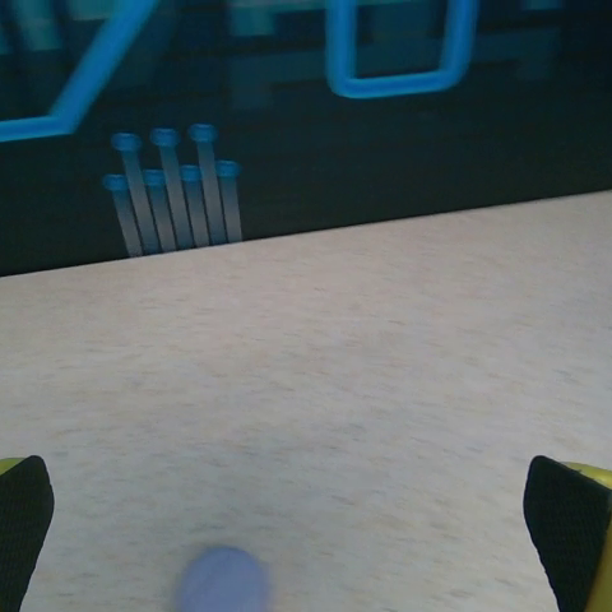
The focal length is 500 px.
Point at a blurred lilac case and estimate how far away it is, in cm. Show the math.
Position in the image: (221, 585)
Edge pixels: (180, 578), (268, 578)
Size in pixels = 268 − 180 = 88 px
Physical size ≈ 4.7 cm
Distance = focal length × physical size / size in pixels = 500 × 4.7 / 88 = 26.7 cm
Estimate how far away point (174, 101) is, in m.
0.461
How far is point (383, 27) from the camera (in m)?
0.454
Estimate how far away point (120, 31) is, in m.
0.421
